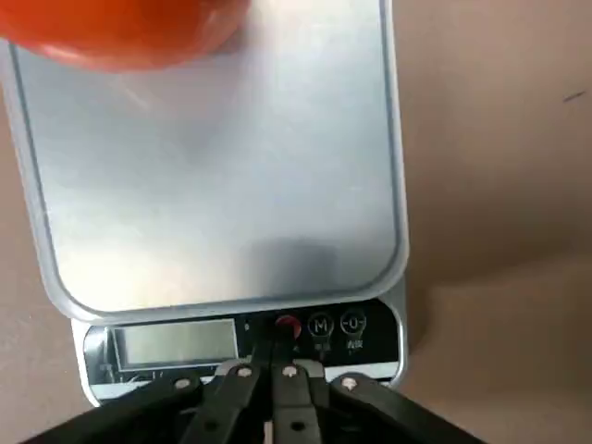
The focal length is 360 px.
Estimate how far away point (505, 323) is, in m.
0.18
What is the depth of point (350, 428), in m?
0.10
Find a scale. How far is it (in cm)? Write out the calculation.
Pixel: (216, 194)
Edge pixels: (29, 212), (403, 186)
Apparent size = sqrt((403 - 29)**2 + (212 - 186)**2) = 375 px
Physical size ~ 14.3 cm
Distance = focal length * physical size / apparent size = 360 * 14.3 / 375 = 13.7 cm
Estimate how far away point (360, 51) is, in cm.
13.2
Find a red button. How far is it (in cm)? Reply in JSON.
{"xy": [287, 319], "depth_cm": 15.8}
